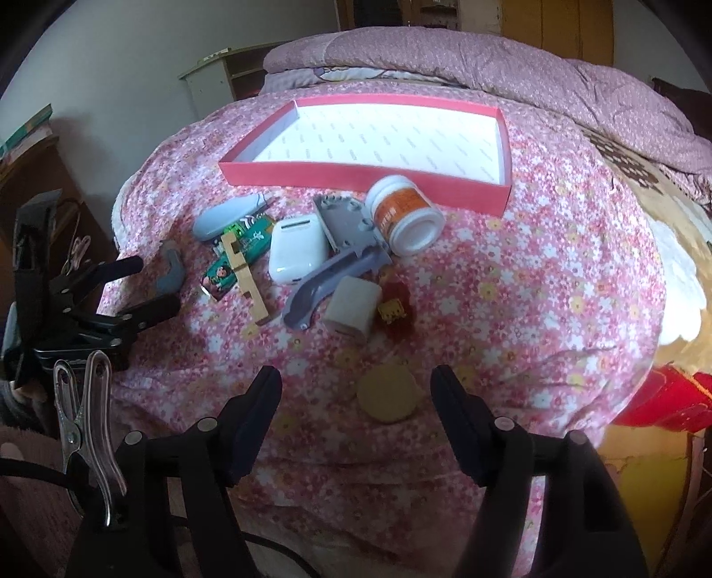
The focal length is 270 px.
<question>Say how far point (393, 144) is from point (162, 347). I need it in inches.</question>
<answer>11.5 in.</answer>
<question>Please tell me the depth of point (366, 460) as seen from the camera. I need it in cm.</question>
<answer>11.7 cm.</answer>
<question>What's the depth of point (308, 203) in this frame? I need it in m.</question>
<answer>0.228 m.</answer>
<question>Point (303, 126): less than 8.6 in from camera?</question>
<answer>Nope.</answer>
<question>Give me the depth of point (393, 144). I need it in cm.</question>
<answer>25.7 cm.</answer>
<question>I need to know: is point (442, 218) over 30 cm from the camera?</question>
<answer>Nope.</answer>
